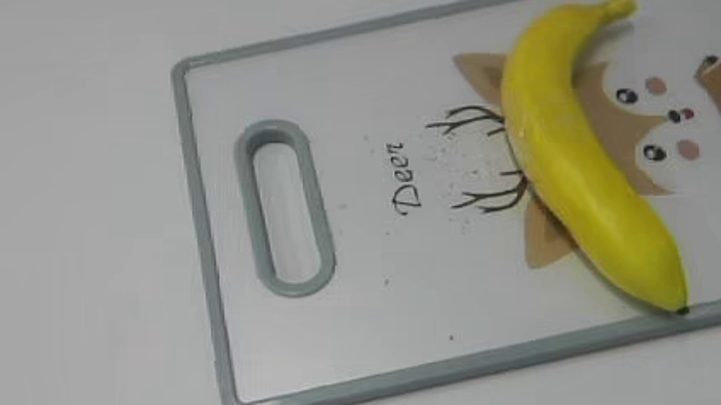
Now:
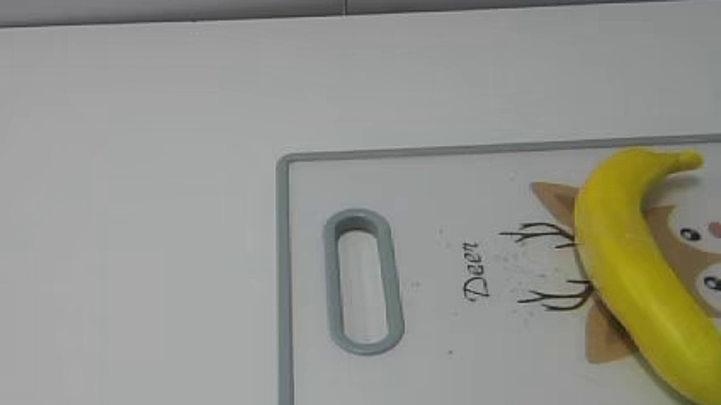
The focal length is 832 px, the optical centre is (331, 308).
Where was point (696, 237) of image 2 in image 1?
[632, 98]
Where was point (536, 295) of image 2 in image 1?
[470, 196]
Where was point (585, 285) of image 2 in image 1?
[520, 176]
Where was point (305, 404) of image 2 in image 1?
[245, 361]
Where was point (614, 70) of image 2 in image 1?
out of view
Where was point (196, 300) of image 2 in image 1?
[112, 256]
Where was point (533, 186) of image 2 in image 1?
[456, 60]
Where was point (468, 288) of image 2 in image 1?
[398, 199]
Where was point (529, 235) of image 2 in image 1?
[457, 124]
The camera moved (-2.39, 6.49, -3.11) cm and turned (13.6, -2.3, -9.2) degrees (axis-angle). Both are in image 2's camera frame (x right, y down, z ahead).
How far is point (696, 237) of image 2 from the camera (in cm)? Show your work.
In image 1: (632, 98)
Lens distortion: small
Without the rotation = (632, 98) rotated by (-13.6, 2.3, 9.2) degrees = (676, 350)
Shift in y = 350 − 237 = 113 px
Pixels from centre = 350 − 308 = 42 px
Depth = (focal length × move down − pixels from centre × move ahead) / shift = (832 × 6.49 − 42 × (-3.11)) / 113 = (5399.68 − (-130.62)) / 113 = 5530.3 / 113 = 48.9 cm
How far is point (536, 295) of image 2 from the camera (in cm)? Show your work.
In image 1: (470, 196)
Lens distortion: small
Without the rotation = (470, 196) rotated by (-13.6, 2.3, 9.2) degrees = (505, 420)
Shift in y = 420 − 295 = 125 px
Pixels from centre = 420 − 308 = 112 px
Depth = (focal length × move down − pixels from centre × move ahead) / shift = (832 × 6.49 − 112 × (-3.11)) / 125 = (5399.68 − (-348.32)) / 125 = 5748 / 125 = 46.0 cm
